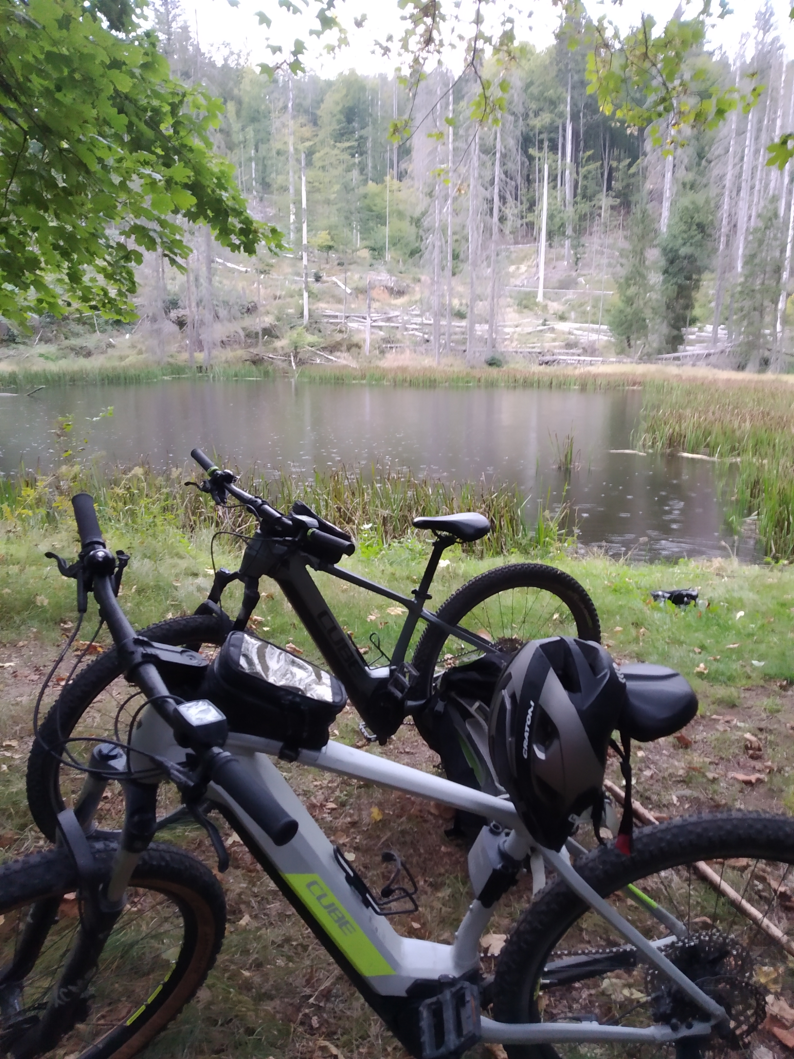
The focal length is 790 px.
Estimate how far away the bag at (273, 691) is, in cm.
114.1
